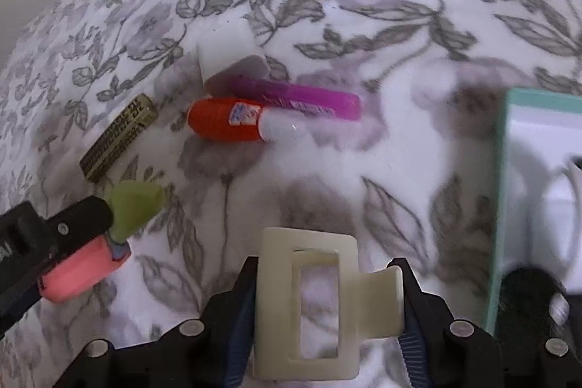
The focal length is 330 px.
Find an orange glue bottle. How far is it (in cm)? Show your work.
Position in the image: (215, 118)
Endpoints: (246, 100), (246, 141)
Size in pixels = 141 - 100 = 41 px
Actual size ≈ 2.4 cm
Distance = focal length × actual size / size in pixels = 330 × 2.4 / 41 = 19.3 cm
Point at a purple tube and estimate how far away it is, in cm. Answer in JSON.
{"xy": [314, 101], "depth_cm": 18.1}
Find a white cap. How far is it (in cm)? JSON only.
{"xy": [228, 50], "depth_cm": 19.4}
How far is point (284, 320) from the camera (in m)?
0.090
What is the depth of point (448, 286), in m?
0.149
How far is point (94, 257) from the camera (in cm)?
12.6
